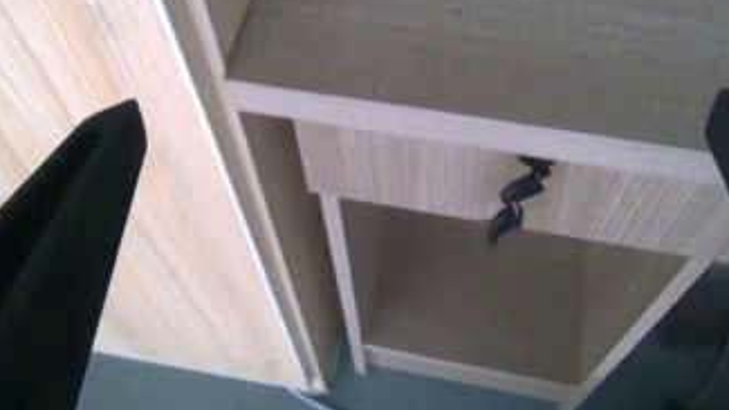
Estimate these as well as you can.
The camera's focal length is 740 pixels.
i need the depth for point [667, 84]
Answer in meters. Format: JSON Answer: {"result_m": 0.392}
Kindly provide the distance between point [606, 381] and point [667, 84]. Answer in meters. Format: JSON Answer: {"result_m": 0.739}
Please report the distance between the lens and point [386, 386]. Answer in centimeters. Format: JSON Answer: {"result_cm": 105.4}
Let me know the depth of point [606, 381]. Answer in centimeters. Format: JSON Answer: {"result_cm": 104.0}
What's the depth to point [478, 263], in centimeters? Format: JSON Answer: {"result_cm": 99.2}
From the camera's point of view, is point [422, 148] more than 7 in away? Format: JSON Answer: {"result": true}
